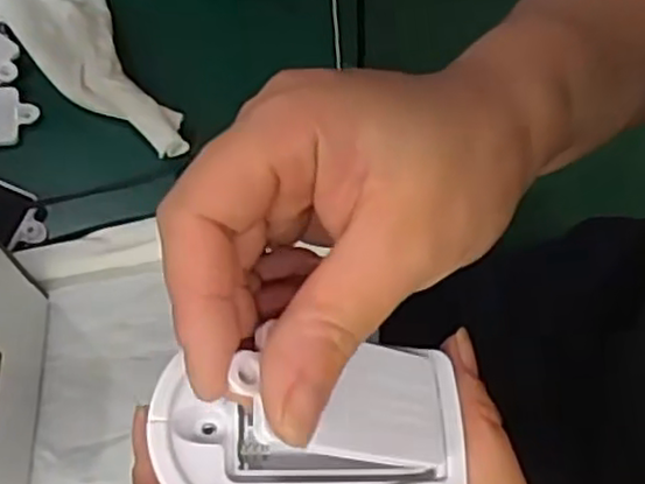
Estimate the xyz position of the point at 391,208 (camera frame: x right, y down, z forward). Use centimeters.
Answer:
(1.8, -0.9, 19.8)

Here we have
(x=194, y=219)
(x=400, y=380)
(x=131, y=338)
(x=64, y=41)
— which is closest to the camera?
(x=194, y=219)

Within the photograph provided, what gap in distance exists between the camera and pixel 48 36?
41.5 centimetres

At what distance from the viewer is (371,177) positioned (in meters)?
0.198

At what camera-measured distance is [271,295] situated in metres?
0.223

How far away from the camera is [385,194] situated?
19.8cm

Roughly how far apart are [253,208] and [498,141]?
73 mm

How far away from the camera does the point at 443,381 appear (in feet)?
0.788

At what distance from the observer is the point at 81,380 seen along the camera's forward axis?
344 mm

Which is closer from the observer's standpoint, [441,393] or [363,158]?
[363,158]

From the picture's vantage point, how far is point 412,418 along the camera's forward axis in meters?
0.225

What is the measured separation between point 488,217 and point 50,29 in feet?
0.981

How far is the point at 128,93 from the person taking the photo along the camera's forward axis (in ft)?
1.272

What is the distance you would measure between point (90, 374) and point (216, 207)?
18.6cm

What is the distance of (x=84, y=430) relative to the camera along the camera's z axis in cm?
33.4

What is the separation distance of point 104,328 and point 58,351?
0.070 ft

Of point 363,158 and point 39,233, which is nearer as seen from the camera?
point 363,158

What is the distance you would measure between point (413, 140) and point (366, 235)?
0.028 meters

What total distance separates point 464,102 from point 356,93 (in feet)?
0.120

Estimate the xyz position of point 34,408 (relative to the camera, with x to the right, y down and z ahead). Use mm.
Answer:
(-121, 70, 336)

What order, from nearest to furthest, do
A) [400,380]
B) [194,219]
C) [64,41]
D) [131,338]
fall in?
[194,219]
[400,380]
[131,338]
[64,41]

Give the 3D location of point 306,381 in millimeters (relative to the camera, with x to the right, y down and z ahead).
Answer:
(-4, 33, 190)

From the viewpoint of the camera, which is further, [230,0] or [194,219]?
[230,0]
